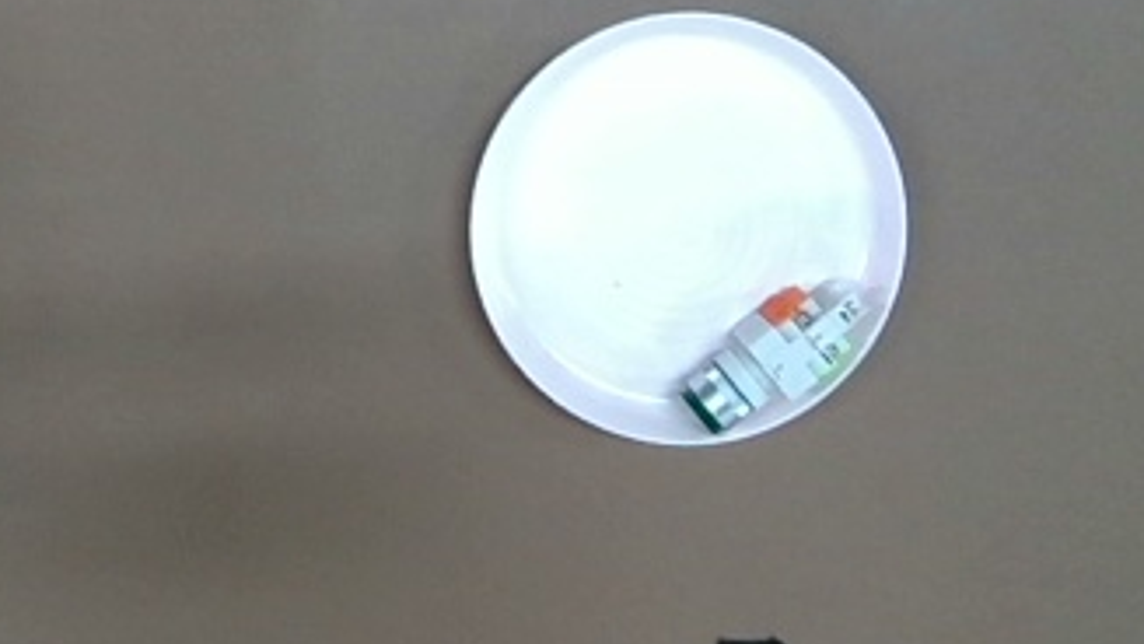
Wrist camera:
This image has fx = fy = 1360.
For my lab report, what is the width of the plate? Give it in centimeters. Answer: Probably around 19 centimeters.
